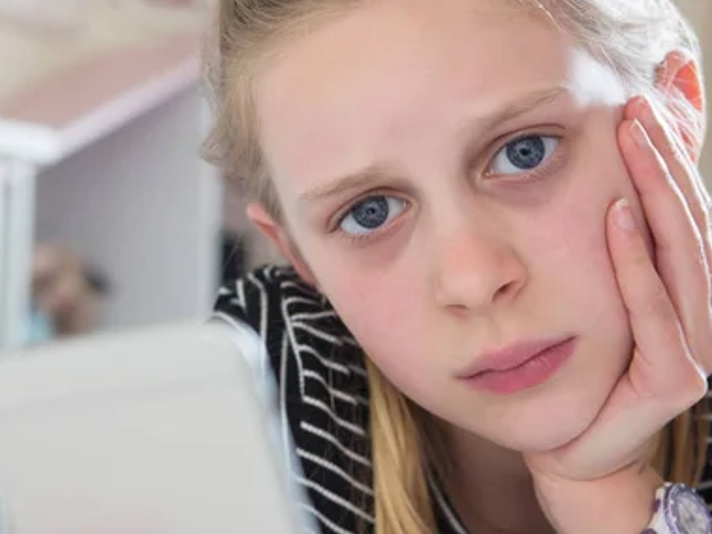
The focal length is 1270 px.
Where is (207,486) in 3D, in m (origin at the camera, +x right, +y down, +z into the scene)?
(-0.05, 0.07, 0.40)

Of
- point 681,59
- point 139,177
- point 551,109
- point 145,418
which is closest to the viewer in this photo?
point 145,418

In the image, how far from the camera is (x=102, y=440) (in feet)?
1.31

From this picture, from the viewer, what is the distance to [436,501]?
2.69 feet

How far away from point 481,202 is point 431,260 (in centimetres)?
4

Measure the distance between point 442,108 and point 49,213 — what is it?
4.42ft

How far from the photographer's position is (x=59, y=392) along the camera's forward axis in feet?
1.29

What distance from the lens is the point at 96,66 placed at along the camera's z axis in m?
2.01

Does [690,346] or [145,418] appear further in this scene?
[690,346]

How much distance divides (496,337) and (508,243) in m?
0.05

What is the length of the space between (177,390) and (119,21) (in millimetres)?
1910

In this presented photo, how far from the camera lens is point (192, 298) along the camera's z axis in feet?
5.81

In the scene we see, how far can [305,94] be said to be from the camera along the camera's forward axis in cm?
66

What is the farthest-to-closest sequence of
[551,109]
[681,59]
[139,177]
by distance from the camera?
1. [139,177]
2. [681,59]
3. [551,109]

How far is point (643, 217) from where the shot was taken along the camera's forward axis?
686 mm

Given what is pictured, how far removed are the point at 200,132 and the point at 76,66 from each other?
44 centimetres

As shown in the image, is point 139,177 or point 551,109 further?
point 139,177

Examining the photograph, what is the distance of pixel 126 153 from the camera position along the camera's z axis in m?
1.82

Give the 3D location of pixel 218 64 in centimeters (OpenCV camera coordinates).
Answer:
(-9, -13, 79)

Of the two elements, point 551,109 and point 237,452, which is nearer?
point 237,452

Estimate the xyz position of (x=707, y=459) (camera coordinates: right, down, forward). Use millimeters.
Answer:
(228, 125, 830)

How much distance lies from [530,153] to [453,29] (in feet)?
0.25

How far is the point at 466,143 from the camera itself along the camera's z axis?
63cm
